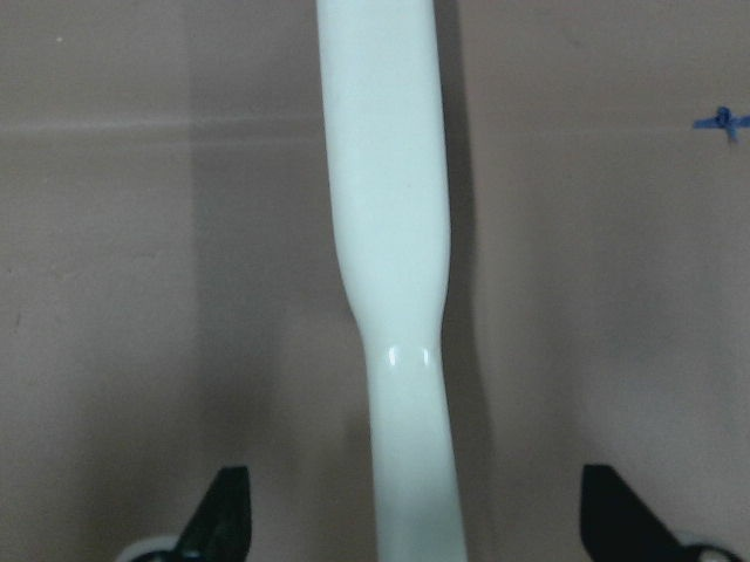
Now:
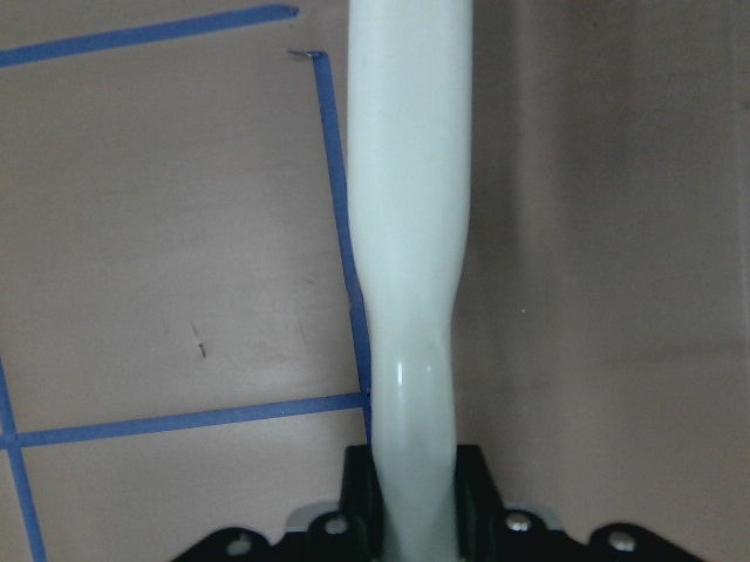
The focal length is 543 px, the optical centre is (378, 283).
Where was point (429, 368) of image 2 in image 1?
moved
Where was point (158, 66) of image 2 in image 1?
out of view
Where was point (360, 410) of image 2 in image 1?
out of view
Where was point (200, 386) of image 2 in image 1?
out of view
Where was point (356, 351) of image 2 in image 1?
out of view
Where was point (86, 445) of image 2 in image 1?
out of view
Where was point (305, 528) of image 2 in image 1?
on the gripper
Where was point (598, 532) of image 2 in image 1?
on the gripper
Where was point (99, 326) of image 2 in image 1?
out of view
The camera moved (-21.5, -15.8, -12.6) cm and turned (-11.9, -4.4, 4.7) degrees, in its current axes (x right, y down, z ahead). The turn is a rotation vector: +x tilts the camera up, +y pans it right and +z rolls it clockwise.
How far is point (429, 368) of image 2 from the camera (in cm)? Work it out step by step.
Same point in image 1: it moved, so can't triangulate
Depth ≈ 15.7 cm
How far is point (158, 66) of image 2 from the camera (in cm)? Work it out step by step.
Same point in image 1: out of view, so can't triangulate
Depth ≈ 33.0 cm
